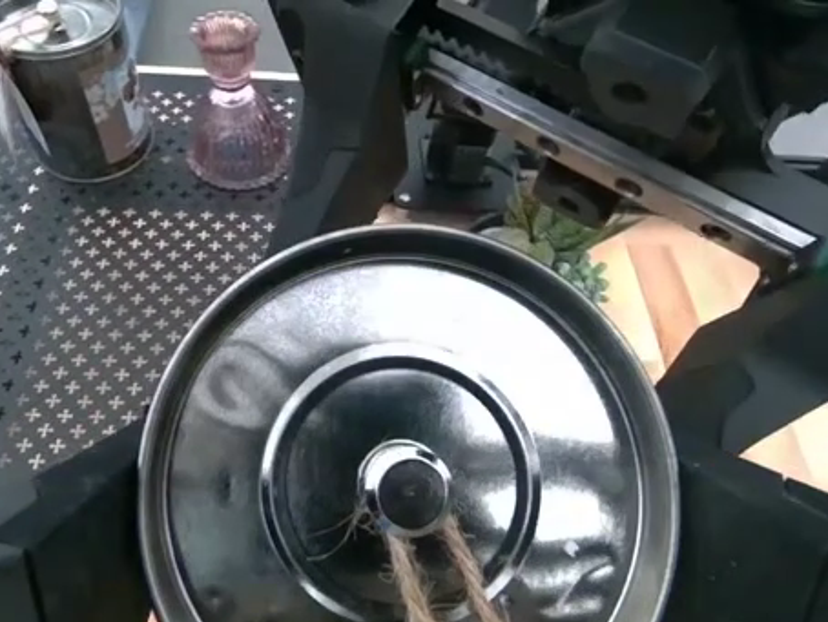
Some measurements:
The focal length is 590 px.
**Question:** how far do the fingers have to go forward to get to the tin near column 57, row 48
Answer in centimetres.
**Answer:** around 24.9 centimetres

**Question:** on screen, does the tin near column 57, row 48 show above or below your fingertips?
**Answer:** above

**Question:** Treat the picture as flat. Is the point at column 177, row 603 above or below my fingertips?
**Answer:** below

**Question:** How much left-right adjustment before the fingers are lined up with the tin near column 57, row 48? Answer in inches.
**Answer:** left 6.4 inches

